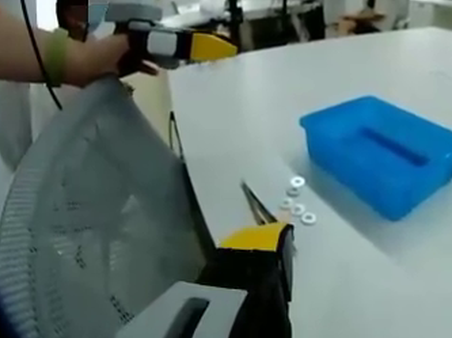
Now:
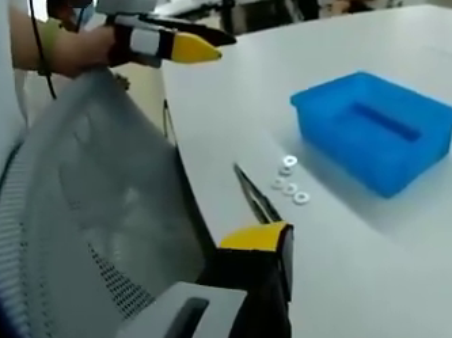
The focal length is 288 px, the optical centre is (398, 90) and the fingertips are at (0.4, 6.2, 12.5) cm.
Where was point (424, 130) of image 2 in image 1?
[431, 156]
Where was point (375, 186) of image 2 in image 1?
[381, 209]
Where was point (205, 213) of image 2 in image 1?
[210, 226]
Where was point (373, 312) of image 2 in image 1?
[378, 330]
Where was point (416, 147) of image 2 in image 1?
[423, 172]
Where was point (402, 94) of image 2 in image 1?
[409, 119]
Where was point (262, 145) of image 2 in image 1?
[270, 165]
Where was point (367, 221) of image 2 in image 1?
[373, 243]
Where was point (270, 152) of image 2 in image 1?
[278, 172]
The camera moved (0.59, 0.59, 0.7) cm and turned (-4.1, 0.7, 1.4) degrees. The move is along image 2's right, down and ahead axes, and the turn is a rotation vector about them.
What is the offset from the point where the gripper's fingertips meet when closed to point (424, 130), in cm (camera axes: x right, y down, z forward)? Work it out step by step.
Same point in image 1: (431, 156)
Lens distortion: small
With the camera's turn undone = (431, 156) rotated by (4.1, -0.7, -1.4) degrees = (428, 134)
Disparity in x = 428 - 424 = 4 px, too small to triangulate
Depth by eye ≈ 34.2 cm
Right of the camera ≈ 3.1 cm
Down from the camera ≈ 4.9 cm
From the fingertips = (right, down, depth) - fingertips = (3.1, 4.9, 34.2) - (0.4, 6.2, 12.5) = (2.7, -1.3, 21.7) cm
Between the fingers? no
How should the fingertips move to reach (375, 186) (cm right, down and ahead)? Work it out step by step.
Same point in image 1: (381, 209)
Lens distortion: small
With the camera's turn undone = (381, 209) rotated by (4.1, -0.7, -1.4) degrees = (381, 186)
Disparity in x = 381 - 375 = 6 px, too small to triangulate
Depth by eye ≈ 26.4 cm
Right of the camera ≈ -2.2 cm
Down from the camera ≈ 9.3 cm
From the fingertips = (right, down, depth) - fingertips = (-2.2, 9.3, 26.4) - (0.4, 6.2, 12.5) = (-2.6, 3.1, 13.9) cm
Between the fingers? no
